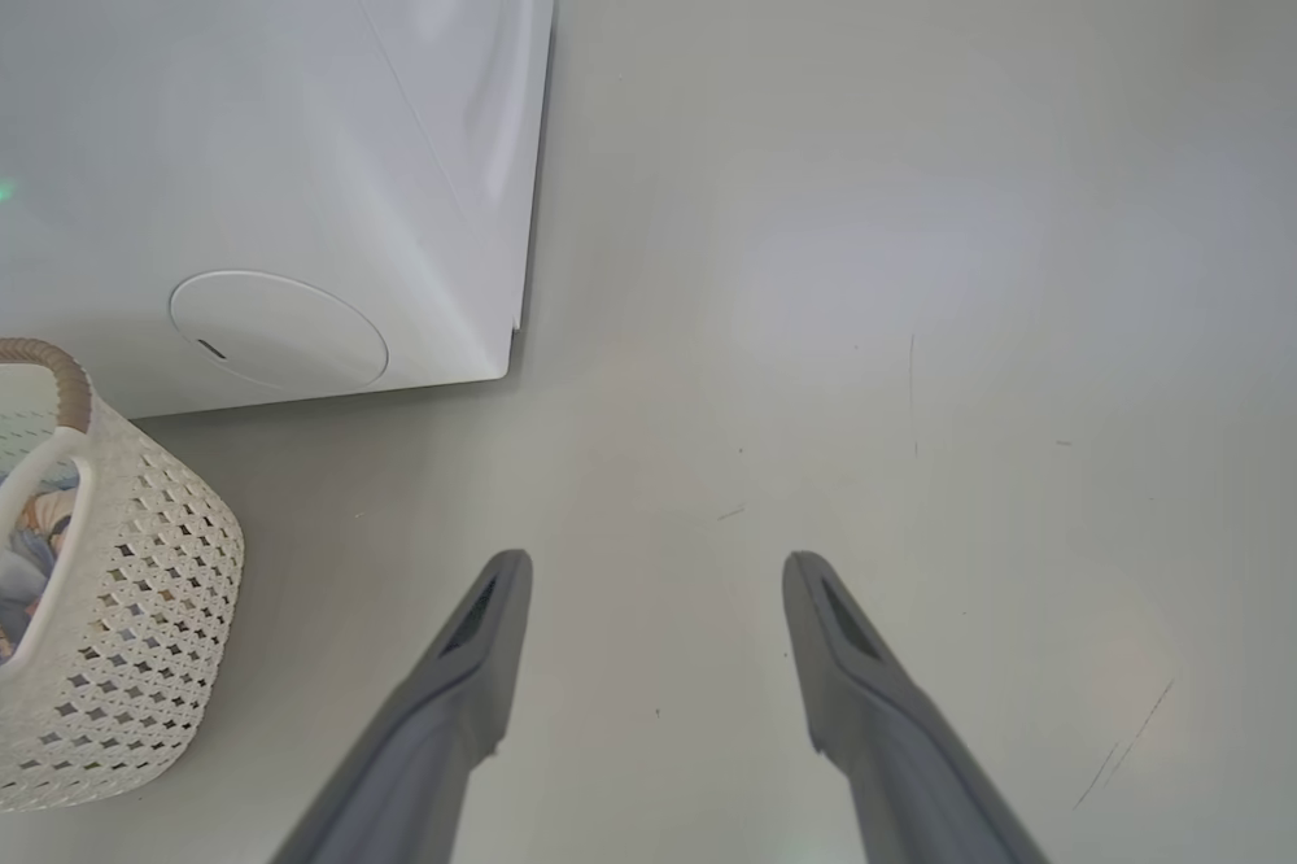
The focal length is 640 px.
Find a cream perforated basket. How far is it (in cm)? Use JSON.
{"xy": [61, 724], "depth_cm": 25.6}
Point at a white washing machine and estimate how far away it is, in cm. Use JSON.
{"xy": [195, 186], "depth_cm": 24.6}
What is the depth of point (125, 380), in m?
0.366
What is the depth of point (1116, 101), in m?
0.411
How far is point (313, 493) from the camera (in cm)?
38.7
